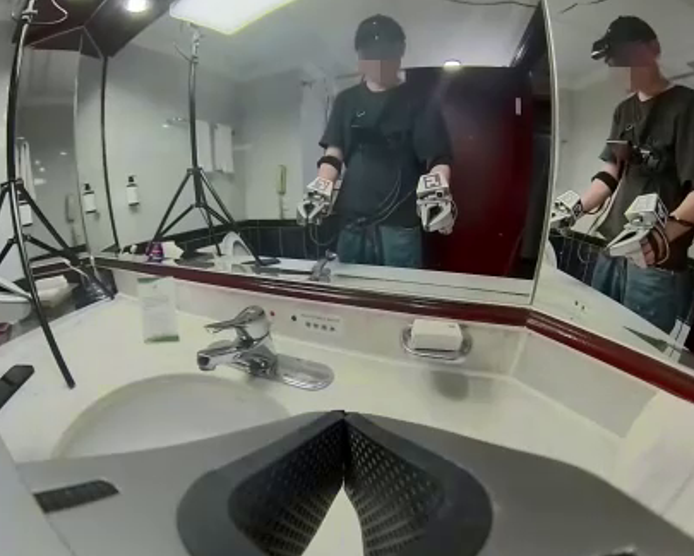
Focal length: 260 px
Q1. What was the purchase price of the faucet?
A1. The purchase price of the faucet cannot be determined from the photo.

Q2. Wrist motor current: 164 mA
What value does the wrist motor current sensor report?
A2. 164 mA

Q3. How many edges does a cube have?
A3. Twelve edges

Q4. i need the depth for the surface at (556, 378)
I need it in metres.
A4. Approximately 0.31 m.

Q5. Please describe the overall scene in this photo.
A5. The photo shows a bathroom counter with a white basin, a chrome faucet and a small dish holding a white item. Large mirrors behind the counter reflect a person in a dark cap and dark shirt with white devices on both hands. A dark gripper with perforated inner surfaces occupies the bottom of the view, and a black tripod stands at the left.

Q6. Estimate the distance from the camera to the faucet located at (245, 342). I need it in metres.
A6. Approximately 0.40 m.

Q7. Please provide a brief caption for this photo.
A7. Gripper facing a bathroom sink and mirror

